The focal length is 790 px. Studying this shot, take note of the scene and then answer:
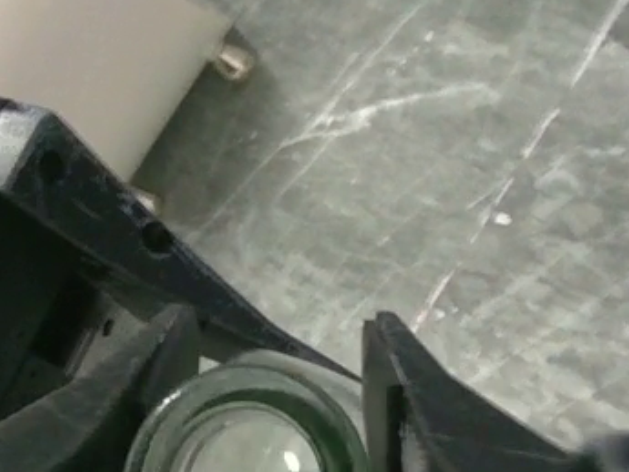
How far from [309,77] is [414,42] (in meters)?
0.082

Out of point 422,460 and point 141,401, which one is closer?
point 422,460

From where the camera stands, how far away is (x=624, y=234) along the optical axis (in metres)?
0.373

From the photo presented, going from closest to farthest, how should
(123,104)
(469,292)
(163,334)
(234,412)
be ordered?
(234,412) → (163,334) → (469,292) → (123,104)

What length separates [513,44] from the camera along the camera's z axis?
0.434 meters

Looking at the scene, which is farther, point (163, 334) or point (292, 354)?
point (292, 354)

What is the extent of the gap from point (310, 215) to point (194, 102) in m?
0.161

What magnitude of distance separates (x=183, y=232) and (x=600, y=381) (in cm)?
31.7

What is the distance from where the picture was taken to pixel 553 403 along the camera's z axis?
1.232ft

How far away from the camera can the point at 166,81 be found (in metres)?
0.518

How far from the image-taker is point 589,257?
14.98 inches

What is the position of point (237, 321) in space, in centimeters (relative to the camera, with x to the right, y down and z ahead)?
(-1.9, 2.1, 19.7)

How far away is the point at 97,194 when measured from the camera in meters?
0.176

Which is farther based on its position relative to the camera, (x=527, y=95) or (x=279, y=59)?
(x=279, y=59)

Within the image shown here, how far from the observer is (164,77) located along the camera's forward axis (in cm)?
51.4

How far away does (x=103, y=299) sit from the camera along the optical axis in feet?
0.699

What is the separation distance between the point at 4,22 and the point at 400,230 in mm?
243

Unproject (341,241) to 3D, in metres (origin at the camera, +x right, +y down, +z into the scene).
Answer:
(0.016, 0.003, 0.478)

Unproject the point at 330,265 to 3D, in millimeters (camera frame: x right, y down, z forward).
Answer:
(10, 17, 480)

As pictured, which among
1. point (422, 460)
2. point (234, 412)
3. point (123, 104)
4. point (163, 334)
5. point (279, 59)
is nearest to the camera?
point (422, 460)

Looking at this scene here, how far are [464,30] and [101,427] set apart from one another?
41.0cm

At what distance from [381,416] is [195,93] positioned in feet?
1.708

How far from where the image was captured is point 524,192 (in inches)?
16.14
